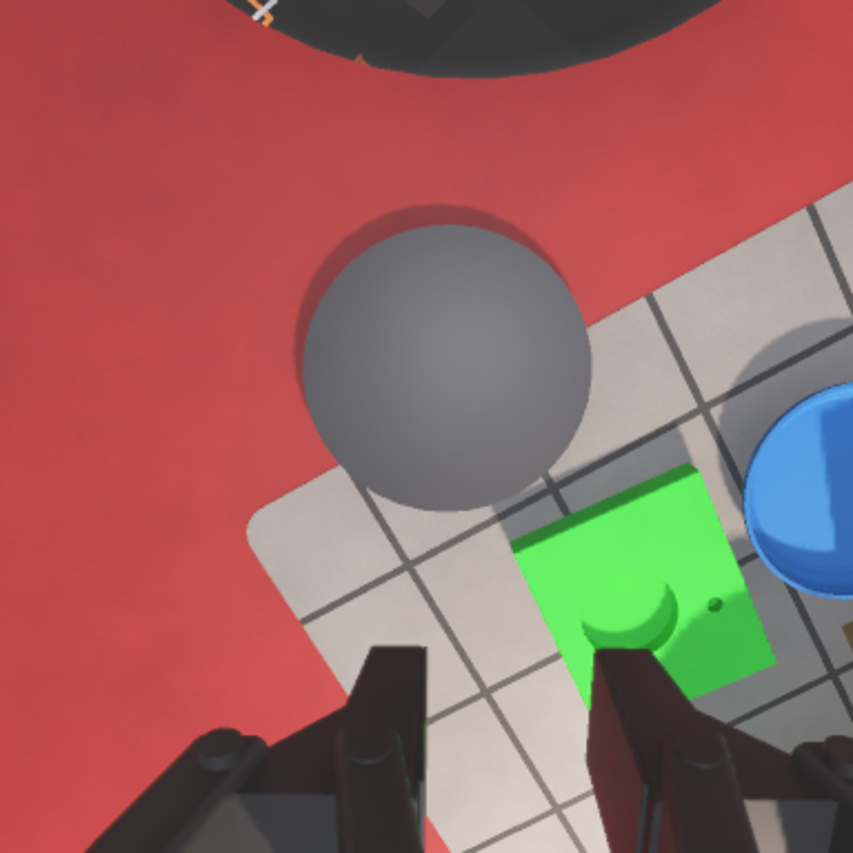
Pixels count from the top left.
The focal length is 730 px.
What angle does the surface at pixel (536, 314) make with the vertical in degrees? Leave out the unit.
90
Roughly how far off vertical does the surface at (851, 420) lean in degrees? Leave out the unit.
90
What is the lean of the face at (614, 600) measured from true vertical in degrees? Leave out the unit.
90
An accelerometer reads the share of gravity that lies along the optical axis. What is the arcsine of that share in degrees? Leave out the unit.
78
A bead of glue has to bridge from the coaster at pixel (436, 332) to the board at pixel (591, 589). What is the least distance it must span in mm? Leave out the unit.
16
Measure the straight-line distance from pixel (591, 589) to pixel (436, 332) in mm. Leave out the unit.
107
